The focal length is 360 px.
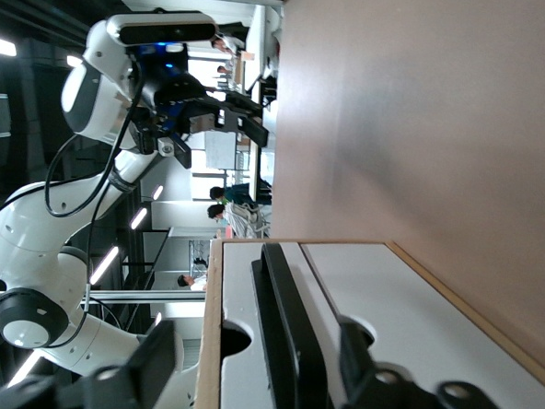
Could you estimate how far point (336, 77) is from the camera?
2.046ft

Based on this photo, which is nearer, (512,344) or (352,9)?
(512,344)

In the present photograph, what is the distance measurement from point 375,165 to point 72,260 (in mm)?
560

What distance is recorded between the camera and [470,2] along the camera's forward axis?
28.0 cm

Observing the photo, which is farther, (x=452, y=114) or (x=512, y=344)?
(x=452, y=114)

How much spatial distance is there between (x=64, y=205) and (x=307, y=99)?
55.2 cm

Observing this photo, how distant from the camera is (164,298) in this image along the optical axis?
146.8cm

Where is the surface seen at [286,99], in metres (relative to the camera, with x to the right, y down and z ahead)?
(0.045, -0.324, 1.104)

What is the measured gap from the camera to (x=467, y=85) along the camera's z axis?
282mm

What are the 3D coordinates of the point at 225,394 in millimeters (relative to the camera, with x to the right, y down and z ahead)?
(-23, 93, 174)

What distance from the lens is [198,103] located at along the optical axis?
1.424ft

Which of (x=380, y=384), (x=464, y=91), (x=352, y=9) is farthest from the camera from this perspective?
(x=352, y=9)

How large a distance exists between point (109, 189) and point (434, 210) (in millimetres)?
456

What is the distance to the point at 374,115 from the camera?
0.462 metres

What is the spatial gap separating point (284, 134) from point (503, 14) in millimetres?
917

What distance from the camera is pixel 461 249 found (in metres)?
0.285

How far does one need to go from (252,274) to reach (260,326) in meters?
0.070

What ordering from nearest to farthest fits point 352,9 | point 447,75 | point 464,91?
1. point 464,91
2. point 447,75
3. point 352,9

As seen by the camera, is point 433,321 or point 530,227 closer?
point 530,227

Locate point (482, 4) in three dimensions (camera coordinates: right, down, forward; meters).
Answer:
(0.162, -0.154, 0.267)

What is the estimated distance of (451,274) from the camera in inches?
11.67

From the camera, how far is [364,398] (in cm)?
9.9

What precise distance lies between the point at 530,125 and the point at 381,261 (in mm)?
168
